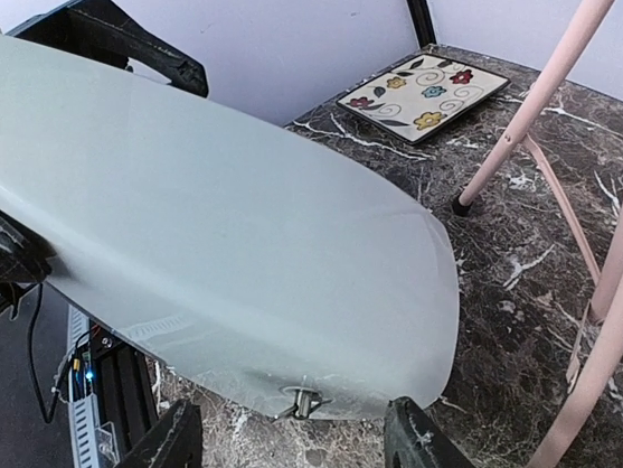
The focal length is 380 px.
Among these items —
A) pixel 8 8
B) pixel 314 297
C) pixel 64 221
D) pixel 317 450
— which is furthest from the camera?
pixel 8 8

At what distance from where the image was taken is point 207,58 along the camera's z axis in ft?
1.91

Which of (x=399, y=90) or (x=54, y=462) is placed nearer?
(x=54, y=462)

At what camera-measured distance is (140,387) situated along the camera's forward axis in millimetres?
368

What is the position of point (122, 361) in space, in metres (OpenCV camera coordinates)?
(-0.225, 0.154, 0.405)

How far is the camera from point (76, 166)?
8.5 centimetres

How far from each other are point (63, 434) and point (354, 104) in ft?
2.08

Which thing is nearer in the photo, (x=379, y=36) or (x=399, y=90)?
(x=399, y=90)

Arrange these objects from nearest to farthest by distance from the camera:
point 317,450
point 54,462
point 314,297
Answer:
point 314,297 → point 317,450 → point 54,462

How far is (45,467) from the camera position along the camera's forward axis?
0.32 m

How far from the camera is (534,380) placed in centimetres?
24.7

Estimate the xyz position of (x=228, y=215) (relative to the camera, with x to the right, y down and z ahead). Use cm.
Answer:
(-2.2, -0.5, 10.1)

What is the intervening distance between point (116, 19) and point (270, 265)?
11.6cm

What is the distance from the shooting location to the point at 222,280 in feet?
0.31

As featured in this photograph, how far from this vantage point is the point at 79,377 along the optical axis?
40.6cm

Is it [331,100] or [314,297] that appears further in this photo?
[331,100]

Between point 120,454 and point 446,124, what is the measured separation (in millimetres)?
567

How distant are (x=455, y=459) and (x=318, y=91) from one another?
0.72 meters

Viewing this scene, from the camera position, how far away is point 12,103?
0.08 meters

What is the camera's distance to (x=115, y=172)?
90 millimetres

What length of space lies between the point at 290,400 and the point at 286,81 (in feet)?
2.11

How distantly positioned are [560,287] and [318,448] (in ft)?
0.81

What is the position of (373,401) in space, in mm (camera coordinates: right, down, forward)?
(21, 56, 119)
